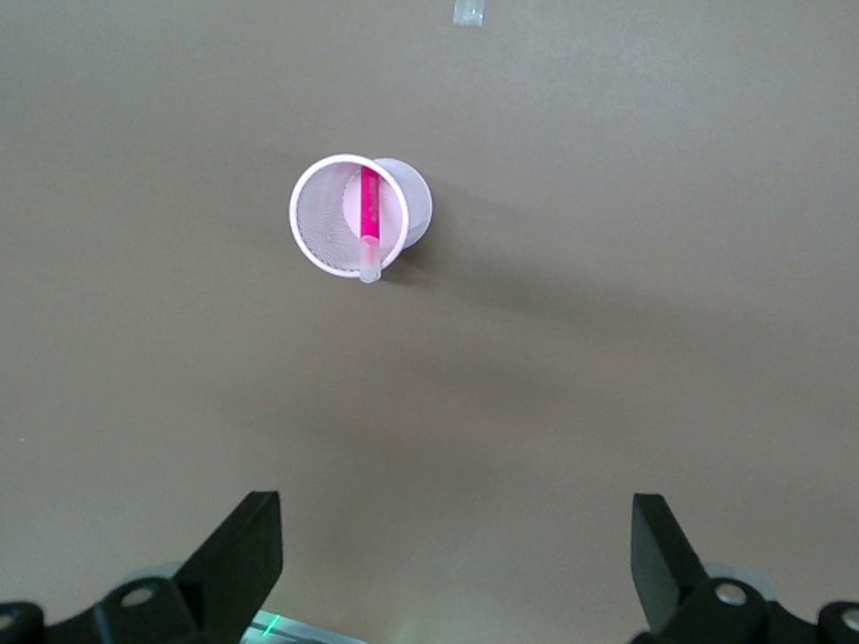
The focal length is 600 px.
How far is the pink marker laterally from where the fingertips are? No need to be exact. 8 cm left
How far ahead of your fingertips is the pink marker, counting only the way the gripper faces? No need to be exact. 27 cm
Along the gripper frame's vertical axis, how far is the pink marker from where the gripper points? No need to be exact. 5 cm up
